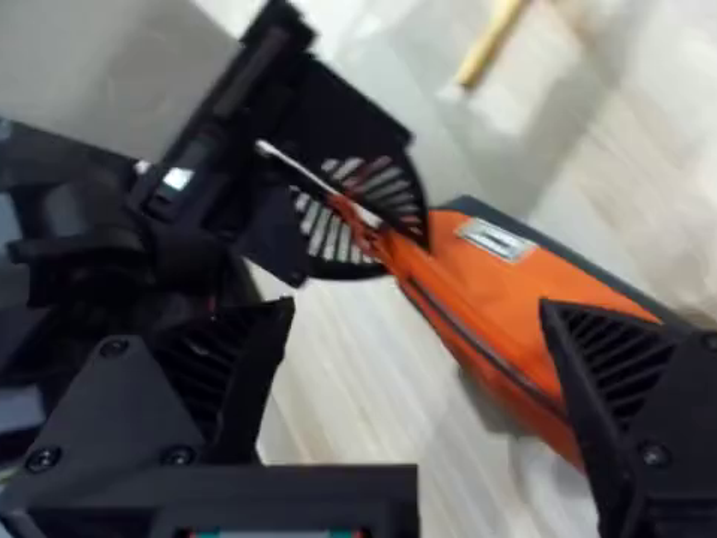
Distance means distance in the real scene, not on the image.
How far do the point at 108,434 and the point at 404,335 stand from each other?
25.9 centimetres

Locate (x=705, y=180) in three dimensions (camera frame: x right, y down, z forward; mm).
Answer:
(175, -45, 260)

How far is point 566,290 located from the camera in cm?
24.7

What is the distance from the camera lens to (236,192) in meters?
0.230

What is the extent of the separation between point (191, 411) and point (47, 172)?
0.295 meters

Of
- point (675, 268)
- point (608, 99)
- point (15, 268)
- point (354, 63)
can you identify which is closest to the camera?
point (675, 268)

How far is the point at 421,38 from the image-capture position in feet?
1.179

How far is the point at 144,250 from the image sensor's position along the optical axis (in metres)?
0.377

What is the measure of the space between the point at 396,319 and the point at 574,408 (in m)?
0.231

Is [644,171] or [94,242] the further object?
[94,242]

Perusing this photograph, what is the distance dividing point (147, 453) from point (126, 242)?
0.273m

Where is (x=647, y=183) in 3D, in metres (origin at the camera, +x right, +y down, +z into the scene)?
(0.153, -0.046, 0.276)

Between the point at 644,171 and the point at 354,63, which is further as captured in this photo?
the point at 354,63

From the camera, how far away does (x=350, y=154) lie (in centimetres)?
23.7

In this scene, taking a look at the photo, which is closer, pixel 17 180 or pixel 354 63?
pixel 17 180

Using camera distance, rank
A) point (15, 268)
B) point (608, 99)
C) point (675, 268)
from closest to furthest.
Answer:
point (675, 268), point (608, 99), point (15, 268)

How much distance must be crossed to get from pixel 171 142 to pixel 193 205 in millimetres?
25

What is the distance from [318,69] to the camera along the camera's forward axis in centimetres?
22.2

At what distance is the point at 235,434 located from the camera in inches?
5.25

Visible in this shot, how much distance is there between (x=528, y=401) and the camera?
0.230 metres

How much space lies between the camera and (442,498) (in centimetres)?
34.8

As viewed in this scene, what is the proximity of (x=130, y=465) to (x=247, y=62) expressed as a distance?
14.9 centimetres

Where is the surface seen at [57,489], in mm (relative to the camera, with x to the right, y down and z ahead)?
(-57, 42, 110)
